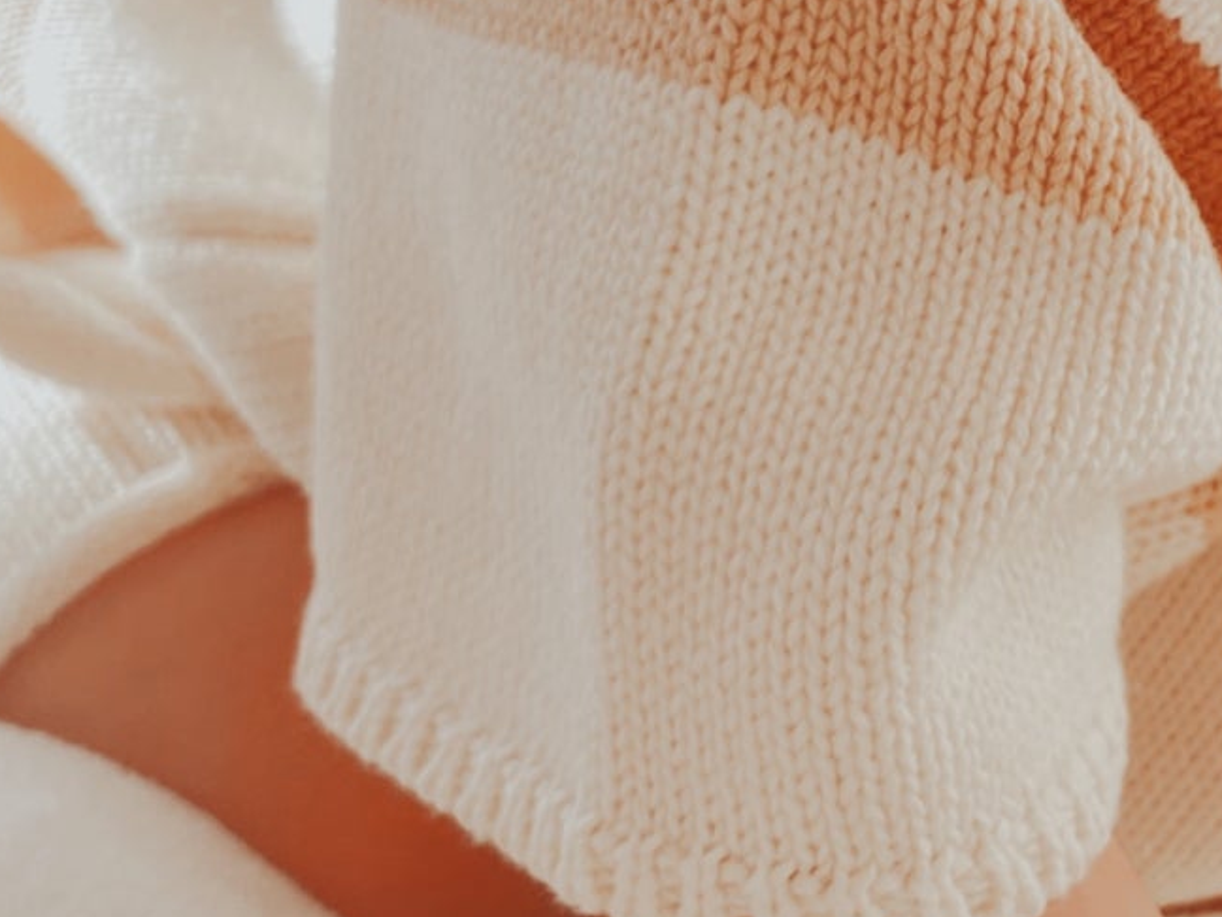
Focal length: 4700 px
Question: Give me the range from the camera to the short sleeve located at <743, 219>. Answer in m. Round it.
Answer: 0.41 m

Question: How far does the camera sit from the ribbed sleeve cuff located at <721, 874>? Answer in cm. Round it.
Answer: 41 cm

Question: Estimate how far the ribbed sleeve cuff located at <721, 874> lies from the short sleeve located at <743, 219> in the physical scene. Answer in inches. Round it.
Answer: 2 in

